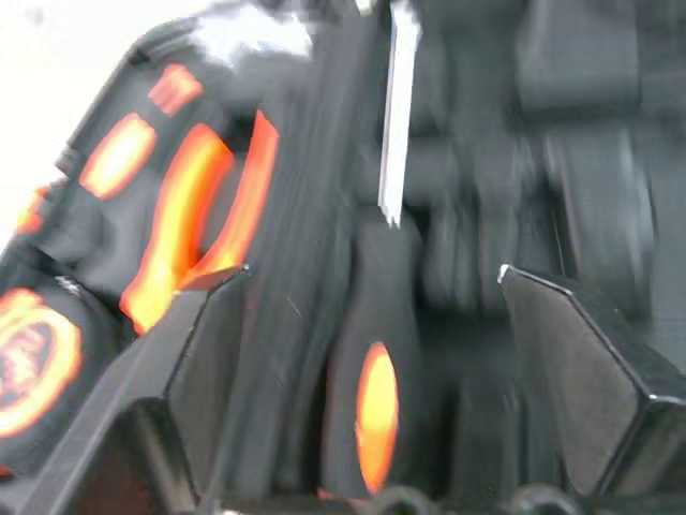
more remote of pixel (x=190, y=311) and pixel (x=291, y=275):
Pixel (x=291, y=275)
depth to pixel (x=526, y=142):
5 inches
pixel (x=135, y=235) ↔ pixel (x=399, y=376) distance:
4 inches
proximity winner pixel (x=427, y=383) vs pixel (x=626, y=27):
Pixel (x=427, y=383)
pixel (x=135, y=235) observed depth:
6 inches
